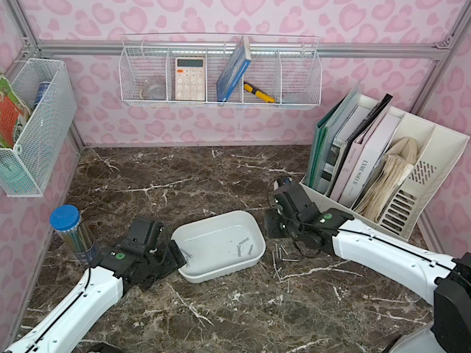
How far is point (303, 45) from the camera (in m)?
0.97
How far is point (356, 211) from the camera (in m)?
0.94
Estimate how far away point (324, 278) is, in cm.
90.8
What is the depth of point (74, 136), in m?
1.21
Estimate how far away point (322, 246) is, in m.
0.61
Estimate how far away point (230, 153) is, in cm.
121.1
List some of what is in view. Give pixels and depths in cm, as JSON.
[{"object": "white plastic storage box", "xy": [217, 245], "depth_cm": 97.4}, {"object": "blue book", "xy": [237, 67], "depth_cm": 89.4}, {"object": "blue lidded metal can", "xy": [67, 222], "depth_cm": 78.7}, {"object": "clear tape roll", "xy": [150, 91], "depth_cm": 95.7}, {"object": "pink white binder", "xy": [367, 144], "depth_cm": 86.4}, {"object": "green folder", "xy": [325, 126], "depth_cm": 82.7}]
